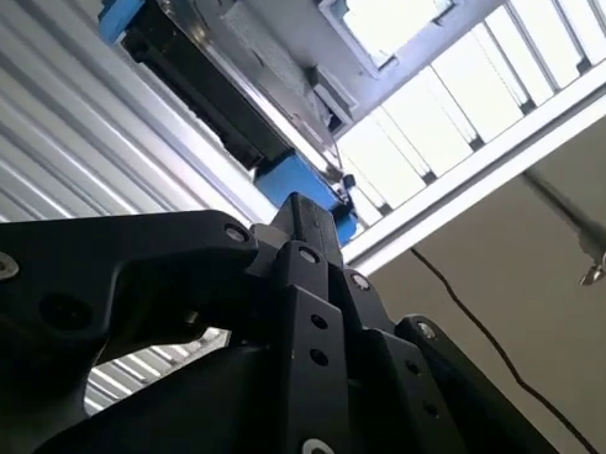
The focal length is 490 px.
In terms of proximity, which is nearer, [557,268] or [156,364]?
[156,364]

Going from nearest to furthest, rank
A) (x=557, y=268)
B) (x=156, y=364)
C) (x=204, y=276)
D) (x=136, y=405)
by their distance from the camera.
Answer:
(x=136, y=405) → (x=204, y=276) → (x=156, y=364) → (x=557, y=268)

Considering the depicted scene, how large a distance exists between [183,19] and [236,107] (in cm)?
3.3

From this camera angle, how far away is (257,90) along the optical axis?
173 millimetres

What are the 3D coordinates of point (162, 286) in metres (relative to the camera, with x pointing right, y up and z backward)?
(-0.028, -0.012, -0.095)

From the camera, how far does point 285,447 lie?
62mm

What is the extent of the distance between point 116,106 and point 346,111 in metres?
0.150

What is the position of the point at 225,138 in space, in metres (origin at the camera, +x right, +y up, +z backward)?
(-0.028, 0.032, -0.177)

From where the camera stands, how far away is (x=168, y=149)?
1.099 feet

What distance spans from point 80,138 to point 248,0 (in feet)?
0.481

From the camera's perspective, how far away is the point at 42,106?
0.316 meters

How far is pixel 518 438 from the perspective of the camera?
8.8 centimetres

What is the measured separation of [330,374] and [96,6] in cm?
28.9

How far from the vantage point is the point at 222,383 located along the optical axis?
0.250 ft

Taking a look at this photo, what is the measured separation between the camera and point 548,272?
0.623 metres

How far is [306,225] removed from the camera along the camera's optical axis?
0.453 ft

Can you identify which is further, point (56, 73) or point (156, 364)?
point (156, 364)
